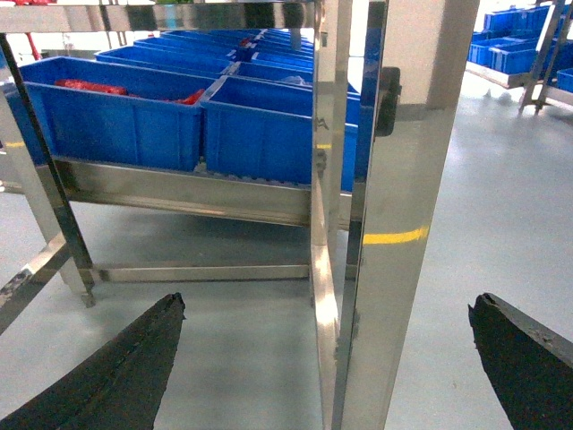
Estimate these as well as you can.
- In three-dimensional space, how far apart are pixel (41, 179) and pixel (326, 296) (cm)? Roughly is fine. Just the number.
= 61
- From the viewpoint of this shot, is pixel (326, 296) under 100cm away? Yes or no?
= Yes
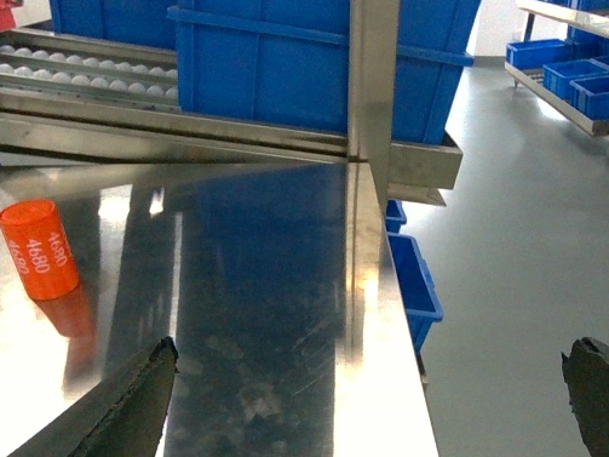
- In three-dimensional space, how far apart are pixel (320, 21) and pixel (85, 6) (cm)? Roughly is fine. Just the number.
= 72
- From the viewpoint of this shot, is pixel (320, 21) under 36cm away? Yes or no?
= No
